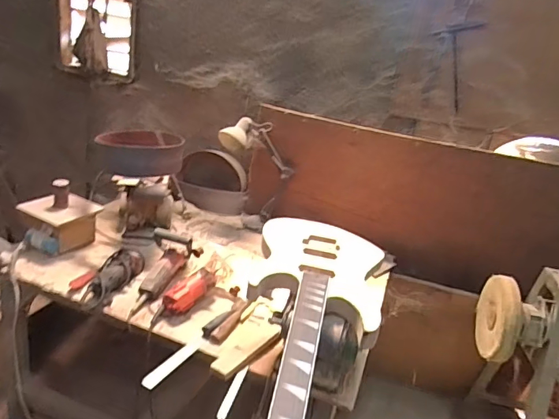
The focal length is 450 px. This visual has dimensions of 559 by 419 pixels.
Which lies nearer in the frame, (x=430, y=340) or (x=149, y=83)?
(x=430, y=340)

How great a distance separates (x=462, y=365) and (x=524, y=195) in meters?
0.70

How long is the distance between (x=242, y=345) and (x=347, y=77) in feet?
3.82

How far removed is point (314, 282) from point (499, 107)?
1240 millimetres

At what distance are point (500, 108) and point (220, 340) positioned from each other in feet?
4.39

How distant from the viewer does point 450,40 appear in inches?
66.40

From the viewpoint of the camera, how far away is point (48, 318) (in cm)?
199.3

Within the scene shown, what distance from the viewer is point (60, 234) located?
1394 millimetres

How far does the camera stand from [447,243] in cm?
174.5

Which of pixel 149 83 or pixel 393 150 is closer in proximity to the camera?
pixel 393 150

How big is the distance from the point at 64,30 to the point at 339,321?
5.914 ft

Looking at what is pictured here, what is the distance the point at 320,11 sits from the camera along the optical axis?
5.714 ft

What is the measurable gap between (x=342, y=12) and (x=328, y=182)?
0.65 m

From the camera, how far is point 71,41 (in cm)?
196.9

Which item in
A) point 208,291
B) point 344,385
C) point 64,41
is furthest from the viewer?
point 64,41

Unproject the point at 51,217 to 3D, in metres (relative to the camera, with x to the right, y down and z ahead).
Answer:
(-0.726, 0.027, 1.392)

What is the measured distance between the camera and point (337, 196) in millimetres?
1762

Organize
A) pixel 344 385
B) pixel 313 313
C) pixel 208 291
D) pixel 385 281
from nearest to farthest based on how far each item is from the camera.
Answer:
pixel 313 313 → pixel 344 385 → pixel 208 291 → pixel 385 281

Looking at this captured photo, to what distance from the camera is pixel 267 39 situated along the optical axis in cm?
181.1

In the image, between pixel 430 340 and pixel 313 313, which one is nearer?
pixel 313 313

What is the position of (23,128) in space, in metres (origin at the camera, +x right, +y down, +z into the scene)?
(-1.258, -0.396, 2.138)

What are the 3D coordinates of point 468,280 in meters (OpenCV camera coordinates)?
(0.730, 0.274, 1.786)

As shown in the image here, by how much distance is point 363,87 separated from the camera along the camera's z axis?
5.963 ft
